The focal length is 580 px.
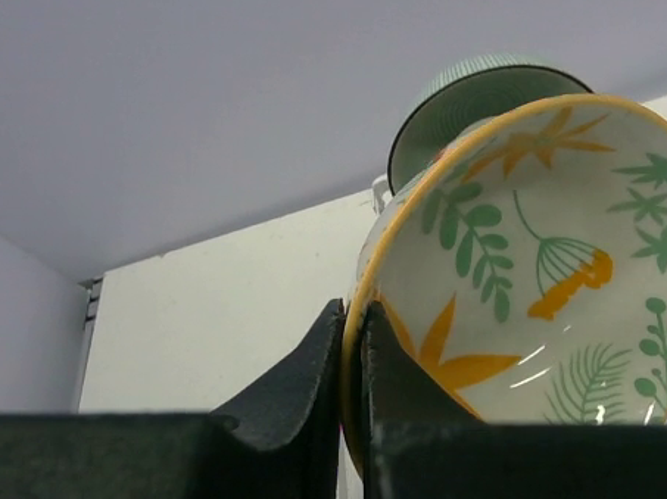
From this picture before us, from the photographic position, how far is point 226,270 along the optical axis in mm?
720

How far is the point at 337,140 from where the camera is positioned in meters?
0.650

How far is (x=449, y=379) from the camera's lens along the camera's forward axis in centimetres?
18.6

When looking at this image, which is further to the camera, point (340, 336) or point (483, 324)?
point (483, 324)

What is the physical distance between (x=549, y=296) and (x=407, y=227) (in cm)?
5.9

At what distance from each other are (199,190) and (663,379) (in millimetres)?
603

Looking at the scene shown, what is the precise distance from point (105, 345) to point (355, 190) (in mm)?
364

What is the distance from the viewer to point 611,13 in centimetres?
53.9

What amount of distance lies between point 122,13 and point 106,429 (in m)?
0.555

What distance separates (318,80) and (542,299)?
449mm

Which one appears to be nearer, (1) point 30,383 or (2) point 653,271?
(2) point 653,271

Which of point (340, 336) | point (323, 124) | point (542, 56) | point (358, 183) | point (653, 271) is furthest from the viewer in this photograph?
point (358, 183)

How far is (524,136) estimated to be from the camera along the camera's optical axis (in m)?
0.148

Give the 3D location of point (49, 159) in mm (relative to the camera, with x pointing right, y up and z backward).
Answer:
(-308, 98, -649)

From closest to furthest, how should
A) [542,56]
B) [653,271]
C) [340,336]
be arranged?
[340,336] < [653,271] < [542,56]

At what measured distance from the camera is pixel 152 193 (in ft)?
2.295

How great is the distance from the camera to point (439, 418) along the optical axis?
7.6 centimetres

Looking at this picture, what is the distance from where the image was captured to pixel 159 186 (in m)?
0.691

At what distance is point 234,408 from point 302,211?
2.094ft

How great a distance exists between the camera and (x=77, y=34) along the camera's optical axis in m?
0.533

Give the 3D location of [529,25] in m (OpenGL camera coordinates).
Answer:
(0.192, 0.220, -0.546)

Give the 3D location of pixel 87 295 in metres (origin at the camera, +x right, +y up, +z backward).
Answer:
(-0.342, -0.064, -0.833)

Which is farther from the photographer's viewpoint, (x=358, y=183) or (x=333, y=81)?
(x=358, y=183)
